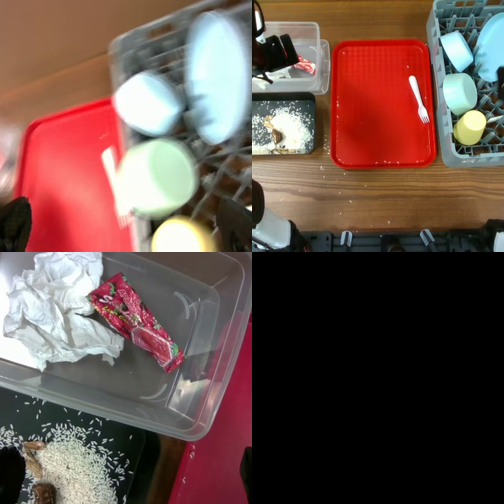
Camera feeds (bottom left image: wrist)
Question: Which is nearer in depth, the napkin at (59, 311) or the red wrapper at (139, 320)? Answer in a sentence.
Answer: Looking at the napkin at (59, 311) and the red wrapper at (139, 320), the camera sits closer to the napkin.

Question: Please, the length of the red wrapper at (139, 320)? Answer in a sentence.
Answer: The longest visible dimension of the red wrapper at (139, 320) is 0.135 m.

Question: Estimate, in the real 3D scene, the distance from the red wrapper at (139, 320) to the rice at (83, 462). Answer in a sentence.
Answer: The estimated distance from the rice at (83, 462) to the red wrapper at (139, 320) is 0.190 m.

